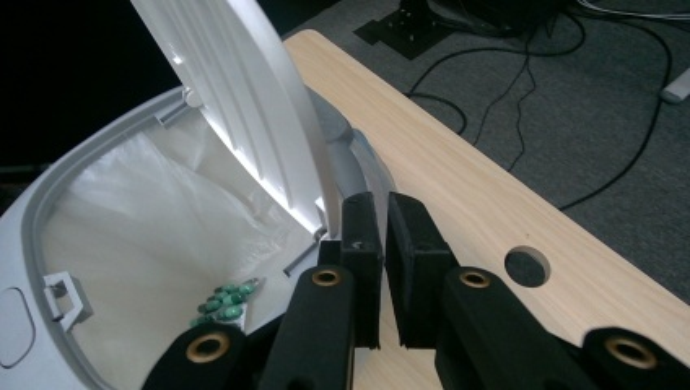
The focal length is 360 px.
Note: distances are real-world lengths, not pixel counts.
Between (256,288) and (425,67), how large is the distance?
1.36 meters

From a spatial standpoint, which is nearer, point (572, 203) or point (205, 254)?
point (205, 254)

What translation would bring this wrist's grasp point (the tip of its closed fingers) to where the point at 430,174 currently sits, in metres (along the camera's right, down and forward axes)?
(0.105, -0.033, 0.357)

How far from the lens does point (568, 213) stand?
3.534ft

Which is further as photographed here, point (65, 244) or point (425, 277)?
point (65, 244)

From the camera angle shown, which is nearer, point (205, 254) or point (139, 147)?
point (139, 147)

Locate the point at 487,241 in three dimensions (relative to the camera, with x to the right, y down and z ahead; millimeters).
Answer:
(169, 55, 416)

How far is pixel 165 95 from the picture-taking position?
241 mm

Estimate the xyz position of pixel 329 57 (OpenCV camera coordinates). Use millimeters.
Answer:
(-26, -235, 606)

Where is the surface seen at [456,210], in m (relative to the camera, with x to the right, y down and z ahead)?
(0.139, 0.020, 0.440)

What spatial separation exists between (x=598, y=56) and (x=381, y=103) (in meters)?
1.31

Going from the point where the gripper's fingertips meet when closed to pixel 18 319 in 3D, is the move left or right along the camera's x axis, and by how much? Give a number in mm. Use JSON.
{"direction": "left", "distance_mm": 168}

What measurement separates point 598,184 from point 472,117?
1.497 ft

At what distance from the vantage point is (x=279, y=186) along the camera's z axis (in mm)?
209

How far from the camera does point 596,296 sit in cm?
37.2

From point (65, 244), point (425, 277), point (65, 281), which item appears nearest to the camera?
point (425, 277)

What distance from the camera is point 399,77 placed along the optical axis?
144.6 cm

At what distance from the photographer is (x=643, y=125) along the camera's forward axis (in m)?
1.19

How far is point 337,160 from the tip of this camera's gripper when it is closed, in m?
0.09

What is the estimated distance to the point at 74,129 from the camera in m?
0.99

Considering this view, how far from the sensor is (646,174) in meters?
1.11

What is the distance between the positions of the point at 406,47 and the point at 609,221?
100.4cm

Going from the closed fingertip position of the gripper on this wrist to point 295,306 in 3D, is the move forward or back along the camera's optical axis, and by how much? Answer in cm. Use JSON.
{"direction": "back", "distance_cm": 5.1}

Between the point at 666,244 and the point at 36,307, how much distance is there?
1351 mm

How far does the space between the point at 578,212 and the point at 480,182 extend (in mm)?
826

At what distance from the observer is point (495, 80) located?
1.37m

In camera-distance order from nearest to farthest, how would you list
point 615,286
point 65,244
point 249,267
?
1. point 65,244
2. point 249,267
3. point 615,286
